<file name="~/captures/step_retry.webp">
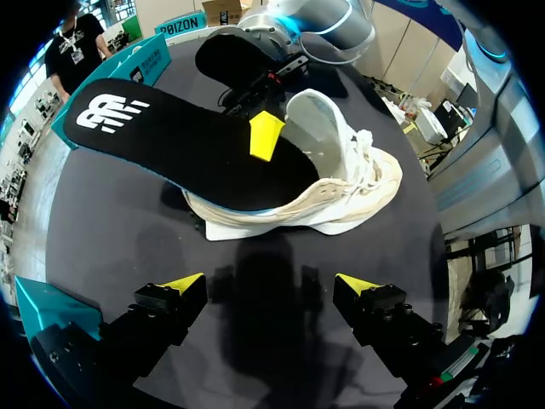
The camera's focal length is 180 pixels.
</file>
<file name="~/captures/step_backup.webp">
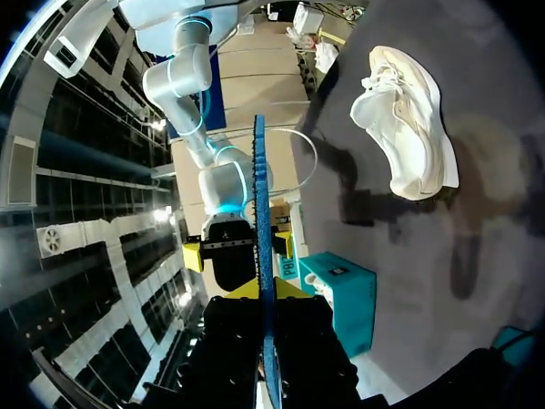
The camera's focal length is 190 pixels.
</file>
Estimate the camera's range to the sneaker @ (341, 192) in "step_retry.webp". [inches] The distance between the lens and the sneaker @ (341, 192) in "step_retry.webp" is 6.4 inches.
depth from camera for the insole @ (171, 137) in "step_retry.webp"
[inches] The insole @ (171, 137) in "step_retry.webp" has a depth from the camera of 3.9 inches.
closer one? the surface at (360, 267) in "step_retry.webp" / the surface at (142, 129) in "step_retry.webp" Of the surface at (360, 267) in "step_retry.webp" and the surface at (142, 129) in "step_retry.webp", the lower depth value goes to the surface at (142, 129) in "step_retry.webp".
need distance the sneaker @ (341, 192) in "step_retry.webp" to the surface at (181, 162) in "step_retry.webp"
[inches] The vector from the sneaker @ (341, 192) in "step_retry.webp" to the surface at (181, 162) in "step_retry.webp" has a length of 5.5 inches.
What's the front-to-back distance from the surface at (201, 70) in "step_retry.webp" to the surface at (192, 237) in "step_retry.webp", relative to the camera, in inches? Relative to the surface at (201, 70) in "step_retry.webp", the surface at (192, 237) in "step_retry.webp" is further back by 2.8 inches.
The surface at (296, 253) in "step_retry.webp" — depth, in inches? The photo places the surface at (296, 253) in "step_retry.webp" at a depth of 8.5 inches.
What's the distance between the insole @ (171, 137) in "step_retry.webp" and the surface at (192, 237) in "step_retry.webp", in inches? A string stretched from the insole @ (171, 137) in "step_retry.webp" to the surface at (192, 237) in "step_retry.webp" would measure 5.9 inches.
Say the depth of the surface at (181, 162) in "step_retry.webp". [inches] The distance from the camera to the surface at (181, 162) in "step_retry.webp" comes out to 4.1 inches.
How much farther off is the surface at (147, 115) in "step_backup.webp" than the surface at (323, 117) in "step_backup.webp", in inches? The surface at (147, 115) in "step_backup.webp" sits deeper in the scene than the surface at (323, 117) in "step_backup.webp", by 169.5 inches.
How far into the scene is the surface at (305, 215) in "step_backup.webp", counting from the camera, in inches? Looking through the camera, the surface at (305, 215) in "step_backup.webp" is about 42.0 inches away.
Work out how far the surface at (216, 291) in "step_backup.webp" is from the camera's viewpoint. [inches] Seen from the camera, the surface at (216, 291) in "step_backup.webp" lies at a depth of 98.6 inches.
